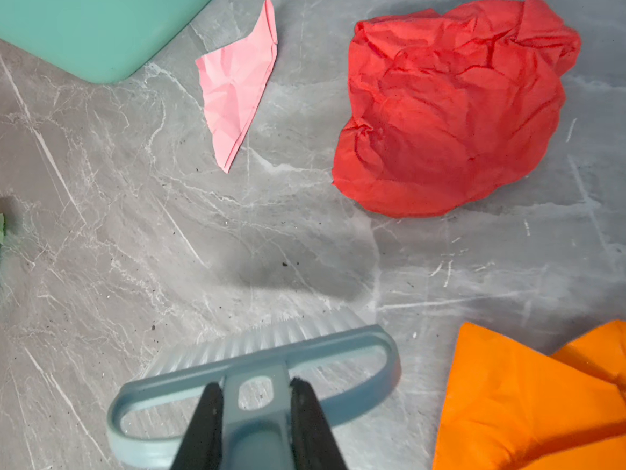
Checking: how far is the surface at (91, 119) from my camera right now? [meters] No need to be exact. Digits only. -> 0.29
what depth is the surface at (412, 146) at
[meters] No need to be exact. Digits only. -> 0.19
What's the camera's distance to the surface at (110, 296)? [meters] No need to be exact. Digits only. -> 0.26
